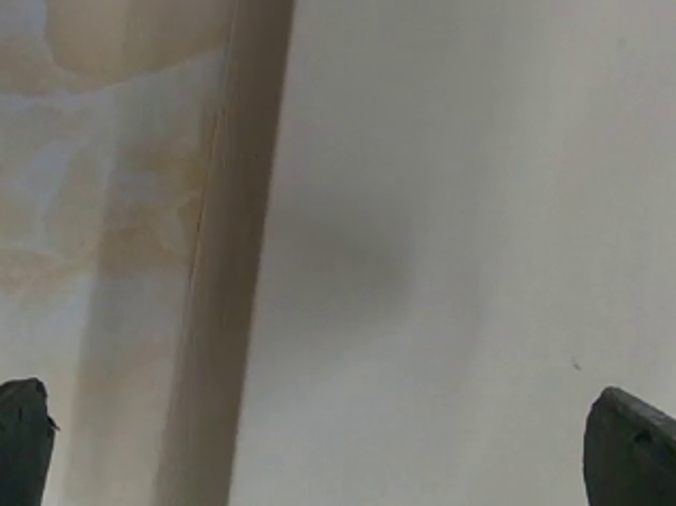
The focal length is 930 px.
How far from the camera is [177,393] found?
0.209 meters

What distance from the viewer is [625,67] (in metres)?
0.252

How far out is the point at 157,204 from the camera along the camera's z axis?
0.193 metres

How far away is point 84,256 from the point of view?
0.189 metres

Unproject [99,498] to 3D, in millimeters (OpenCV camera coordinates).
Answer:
(-55, 57, 209)

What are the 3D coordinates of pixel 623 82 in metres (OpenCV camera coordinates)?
(0.076, -0.046, 0.253)

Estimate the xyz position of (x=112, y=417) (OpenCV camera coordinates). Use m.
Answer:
(-0.050, 0.037, 0.204)

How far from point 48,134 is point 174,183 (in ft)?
0.091

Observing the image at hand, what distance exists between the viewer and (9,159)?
0.580 feet

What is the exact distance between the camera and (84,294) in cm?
19.2

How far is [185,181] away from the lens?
7.61 inches

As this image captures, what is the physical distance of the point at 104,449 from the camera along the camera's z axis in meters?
0.206

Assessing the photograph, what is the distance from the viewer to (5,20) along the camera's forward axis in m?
0.169
